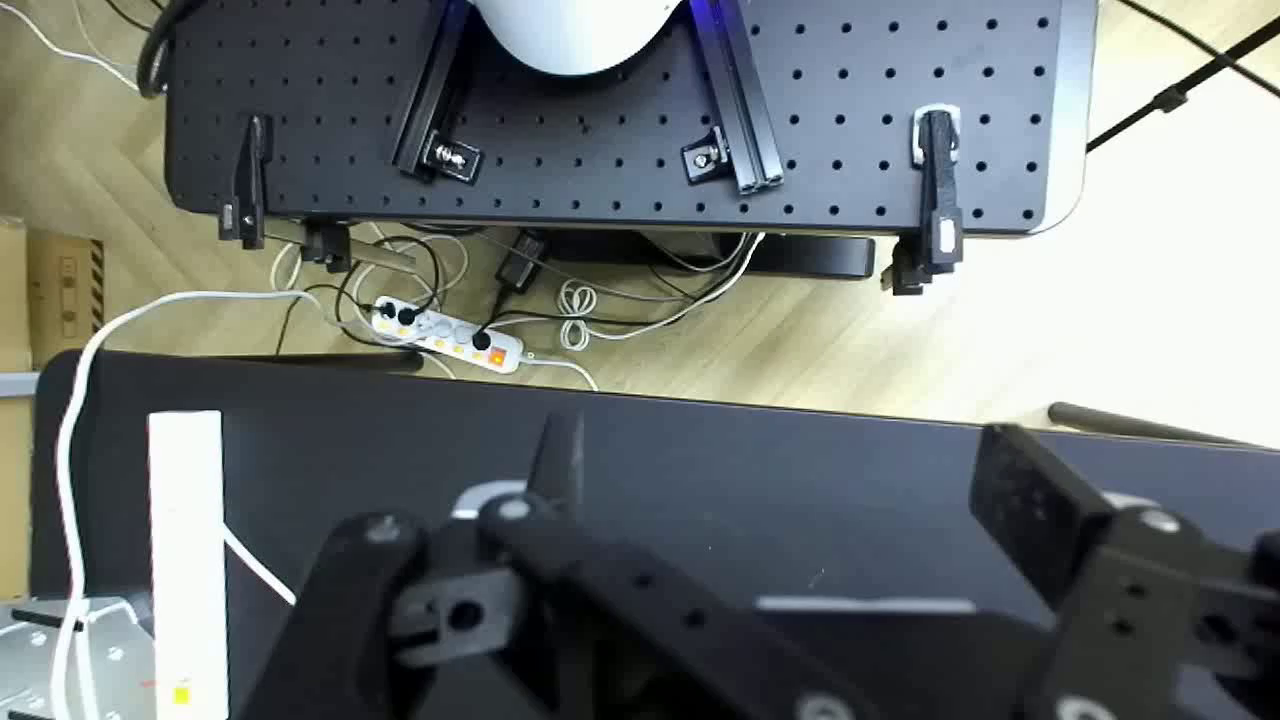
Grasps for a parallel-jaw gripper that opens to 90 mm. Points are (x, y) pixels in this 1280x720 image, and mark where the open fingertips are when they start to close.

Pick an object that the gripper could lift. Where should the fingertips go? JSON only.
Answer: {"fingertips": [[216, 161], [287, 164]]}

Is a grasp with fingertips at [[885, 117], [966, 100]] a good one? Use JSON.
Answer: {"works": false, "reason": "slips"}

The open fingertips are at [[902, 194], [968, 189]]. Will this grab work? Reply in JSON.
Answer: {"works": true}

